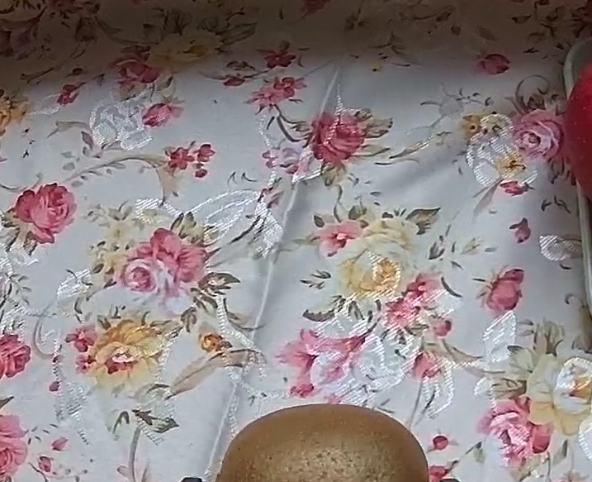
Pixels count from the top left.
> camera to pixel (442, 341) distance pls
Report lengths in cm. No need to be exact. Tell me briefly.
I'd say 19 centimeters.
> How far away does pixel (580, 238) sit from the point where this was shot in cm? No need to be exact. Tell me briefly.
Roughly 20 centimeters from the viewpoint.
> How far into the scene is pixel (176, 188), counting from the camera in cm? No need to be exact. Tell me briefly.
22 centimeters.
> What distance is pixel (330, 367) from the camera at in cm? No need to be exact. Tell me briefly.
Roughly 19 centimeters.
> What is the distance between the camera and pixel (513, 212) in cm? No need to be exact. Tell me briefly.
About 21 centimeters.
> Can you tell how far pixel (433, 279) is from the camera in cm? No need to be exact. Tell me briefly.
About 20 centimeters.
